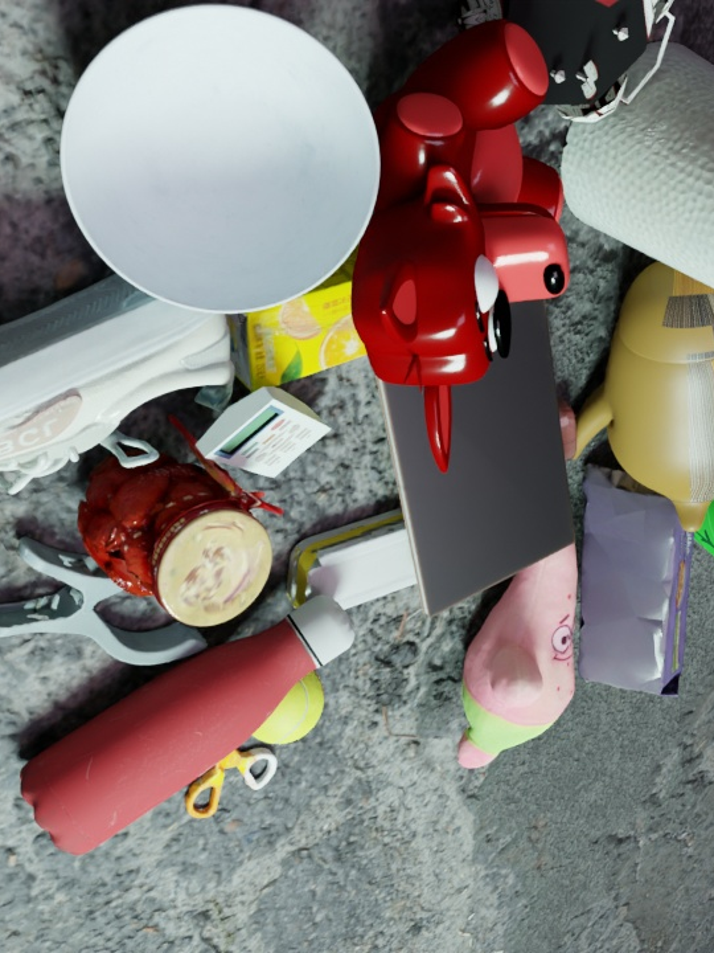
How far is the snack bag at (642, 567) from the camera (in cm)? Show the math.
Opposite edges: (622, 473), (613, 687)
Actual span across the view: about 18.3 cm
Span in pixels = sqrt((622 - 613)^2 + (687 - 473)^2) = 214 px
Focal length: about 1210 px
Distance = focal length * actual span / span in pixels = 1210 * 18.3 / 214 = 103.5 cm
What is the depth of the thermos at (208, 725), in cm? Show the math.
Opposite edges: (37, 824), (349, 615)
Actual span across the view: about 25.7 cm
Span in pixels = sqrt((349 - 37)^2 + (824 - 615)^2) = 376 px
Distance = focal length * actual span / span in pixels = 1210 * 25.7 / 376 = 82.7 cm
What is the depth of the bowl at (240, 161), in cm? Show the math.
Opposite edges: (61, 159), (379, 159)
Actual span across the view: about 15.4 cm
Span in pixels = 379 - 61 = 318 px
Distance = focal length * actual span / span in pixels = 1210 * 15.4 / 318 = 58.6 cm
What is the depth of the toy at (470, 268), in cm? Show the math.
Opposite edges: (450, 39), (447, 471)
Actual span across the view: about 23.1 cm
Span in pixels = sqrt((450 - 447)^2 + (471 - 39)^2) = 432 px
Distance = focal length * actual span / span in pixels = 1210 * 23.1 / 432 = 64.7 cm
